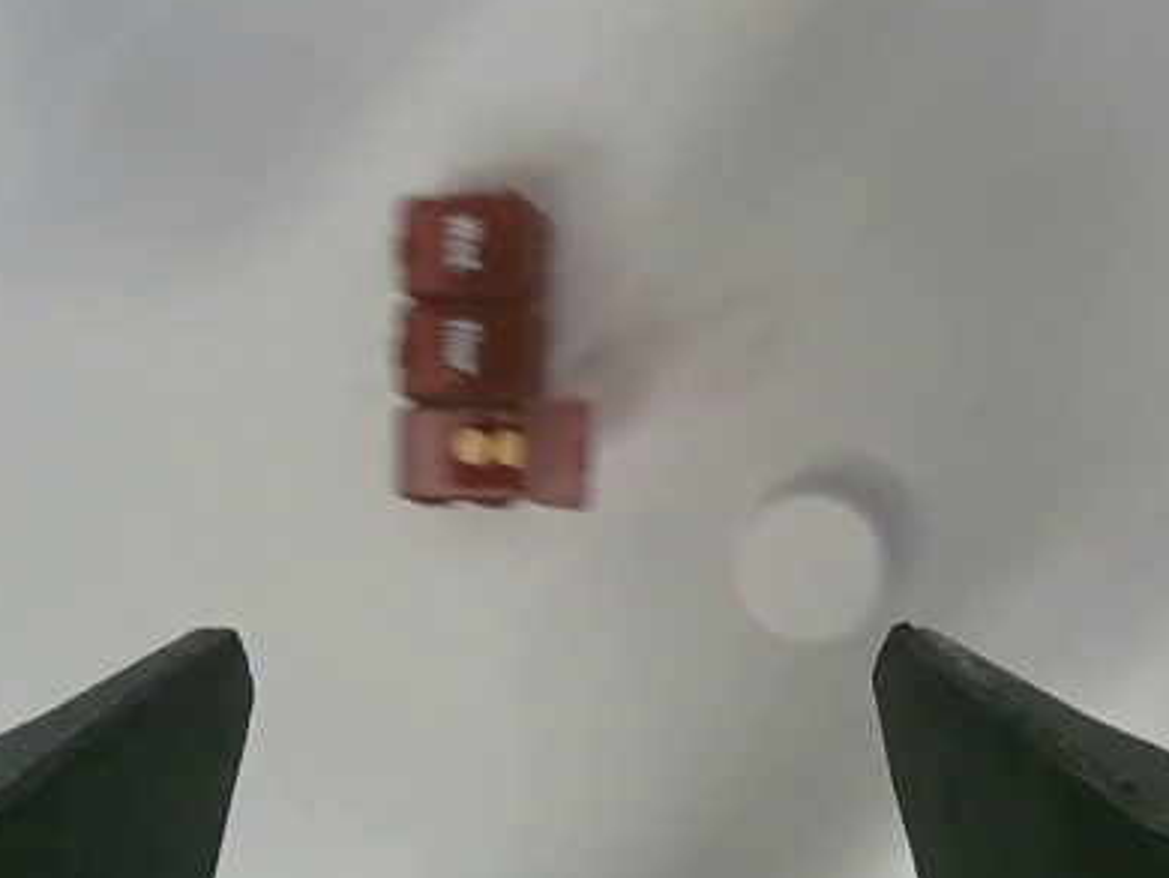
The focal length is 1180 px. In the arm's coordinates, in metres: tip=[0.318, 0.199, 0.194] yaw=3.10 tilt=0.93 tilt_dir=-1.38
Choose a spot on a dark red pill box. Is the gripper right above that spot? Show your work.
Dark red pill box: at (472, 352)
Spot straight below the gripper: (758, 581)
Offset right in the picture ≈ -0.075 m
Offset up in the picture ≈ 0.063 m
Picture right, in the arm's axes = (cos(yaw), sin(yaw)) = (cos(3.10), sin(3.10)) = (-0.999, 0.042)
Picture up, in the arm's axes = (-sin(yaw), cos(yaw)) = (-0.042, -0.999)
Move = offset right · picture right + offset up · picture up = -0.075 · (-0.999, 0.042) + 0.063 · (-0.042, -0.999) = (0.072, -0.066) m
Target = tip + move = (0.318, 0.199) + (0.072, -0.066) = (0.390, 0.133) m
Length of the move = √(0.072² + (-0.066)²) = 0.098 m
Lined up (within 0.02 m)? 0.098 ≥ 0.02, so no
